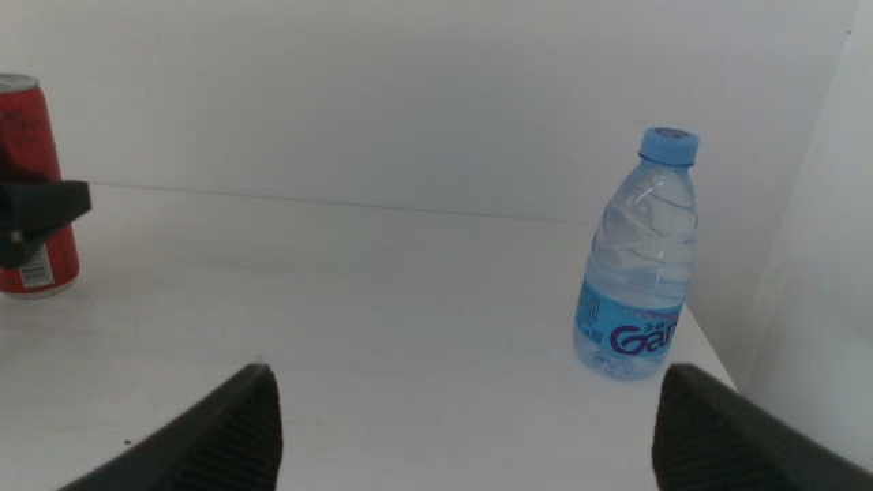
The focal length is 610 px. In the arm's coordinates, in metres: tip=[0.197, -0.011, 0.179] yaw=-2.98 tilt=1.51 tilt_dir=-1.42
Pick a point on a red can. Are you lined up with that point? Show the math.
Red can: pixel (47, 274)
Spot straight below the gripper: below the picture
Error right in the picture ≈ -0.276 m
Error up in the picture ≈ 0.299 m
Picture right, in the arm's axes = (cos(yaw), sin(yaw)) = (cos(-2.98), sin(-2.98)) = (-0.987, -0.161)
Picture up, in the arm's axes = (-sin(yaw), cos(yaw)) = (0.161, -0.987)
Move = error right * picture right + error up * picture up = -0.276 * (-0.987, -0.161) + 0.299 * (0.161, -0.987) = (0.321, -0.251) m
Goal = tip + move = (0.197, -0.011) + (0.321, -0.251) = (0.518, -0.262) m
Distance to move = sqrt(0.321^2 + (-0.251)^2) = 0.407 m
Lined up (within 0.02 m)? 0.407 >= 0.02, so no
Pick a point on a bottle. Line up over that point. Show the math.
Bottle: pixel (641, 258)
Spot straight below the gripper: below the picture
Error right in the picture ≈ 0.123 m
Error up in the picture ≈ 0.243 m
Picture right, in the arm's axes = (cos(yaw), sin(yaw)) = (cos(-2.98), sin(-2.98)) = (-0.987, -0.161)
Picture up, in the arm's axes = (-sin(yaw), cos(yaw)) = (0.161, -0.987)
Move = error right * picture right + error up * picture up = 0.123 * (-0.987, -0.161) + 0.243 * (0.161, -0.987) = (-0.082, -0.260) m
Goal = tip + move = (0.197, -0.011) + (-0.082, -0.260) = (0.115, -0.271) m
Distance to move = sqrt((-0.082)^2 + (-0.260)^2) = 0.273 m
Already lined up (within 0.02 m)? 0.273 >= 0.02, so no
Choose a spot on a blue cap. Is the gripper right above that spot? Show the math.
Blue cap: pixel (671, 143)
Spot straight below the gripper: below the picture
Error right in the picture ≈ 0.123 m
Error up in the picture ≈ 0.240 m
Picture right, in the arm's axes = (cos(yaw), sin(yaw)) = (cos(-2.98), sin(-2.98)) = (-0.987, -0.161)
Picture up, in the arm's axes = (-sin(yaw), cos(yaw)) = (0.161, -0.987)
Move = error right * picture right + error up * picture up = 0.123 * (-0.987, -0.161) + 0.240 * (0.161, -0.987) = (-0.083, -0.257) m
Goal = tip + move = (0.197, -0.011) + (-0.083, -0.257) = (0.114, -0.268) m
Distance to move = sqrt((-0.083)^2 + (-0.257)^2) = 0.270 m
Lined up (within 0.02 m)? 0.270 >= 0.02, so no
